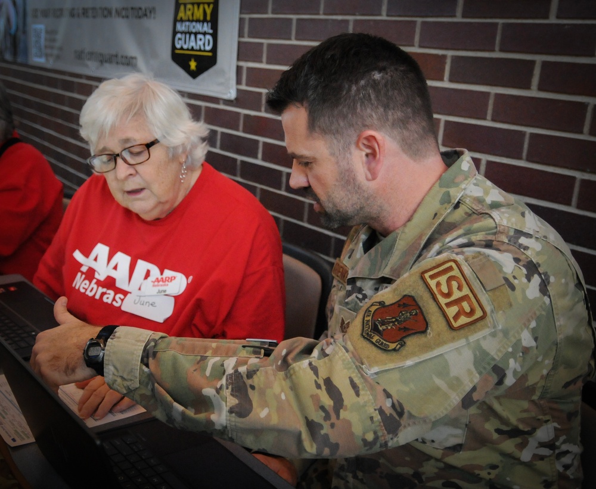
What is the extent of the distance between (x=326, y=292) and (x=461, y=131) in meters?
0.65

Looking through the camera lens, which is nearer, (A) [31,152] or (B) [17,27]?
(A) [31,152]

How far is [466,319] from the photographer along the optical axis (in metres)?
0.89

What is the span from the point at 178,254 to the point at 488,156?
38.2 inches

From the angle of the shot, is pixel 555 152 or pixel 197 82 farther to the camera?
pixel 197 82

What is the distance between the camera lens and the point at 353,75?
1.16 meters

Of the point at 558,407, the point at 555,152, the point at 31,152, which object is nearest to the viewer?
the point at 558,407

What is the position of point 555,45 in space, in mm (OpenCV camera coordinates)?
(680, -526, 1521)

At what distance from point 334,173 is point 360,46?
0.26 m

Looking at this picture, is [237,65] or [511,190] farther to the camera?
[237,65]

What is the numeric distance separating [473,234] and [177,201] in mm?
1041

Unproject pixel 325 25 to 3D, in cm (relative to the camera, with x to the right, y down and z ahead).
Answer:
(10, -82, 215)

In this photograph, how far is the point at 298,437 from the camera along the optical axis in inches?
35.1

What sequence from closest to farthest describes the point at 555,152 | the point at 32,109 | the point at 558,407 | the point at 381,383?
the point at 381,383
the point at 558,407
the point at 555,152
the point at 32,109

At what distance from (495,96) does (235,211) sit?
84 cm

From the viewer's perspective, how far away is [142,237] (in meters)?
1.80

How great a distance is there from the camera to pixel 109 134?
1716mm

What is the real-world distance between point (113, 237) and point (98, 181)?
29cm

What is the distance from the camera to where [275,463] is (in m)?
1.25

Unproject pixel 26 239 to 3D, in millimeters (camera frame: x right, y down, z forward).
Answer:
(-1154, -20, 2445)

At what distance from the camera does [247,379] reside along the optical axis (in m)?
0.93

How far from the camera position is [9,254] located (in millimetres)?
2391

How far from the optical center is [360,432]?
2.89 ft
